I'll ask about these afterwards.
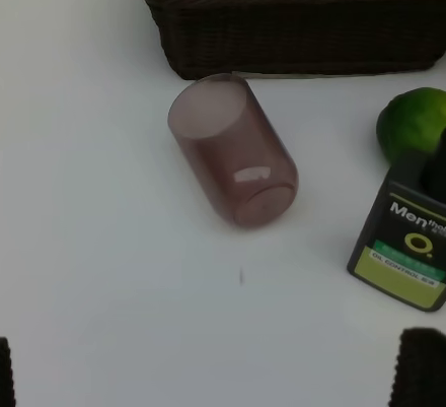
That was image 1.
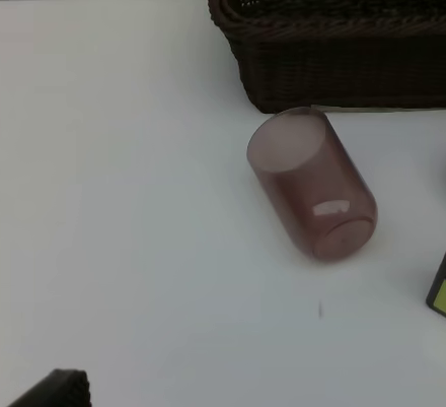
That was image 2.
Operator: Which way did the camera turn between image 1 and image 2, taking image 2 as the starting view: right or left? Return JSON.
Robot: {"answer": "right"}
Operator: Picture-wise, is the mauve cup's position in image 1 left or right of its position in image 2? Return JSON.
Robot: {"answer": "left"}
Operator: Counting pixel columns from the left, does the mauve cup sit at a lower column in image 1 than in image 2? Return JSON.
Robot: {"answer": "yes"}
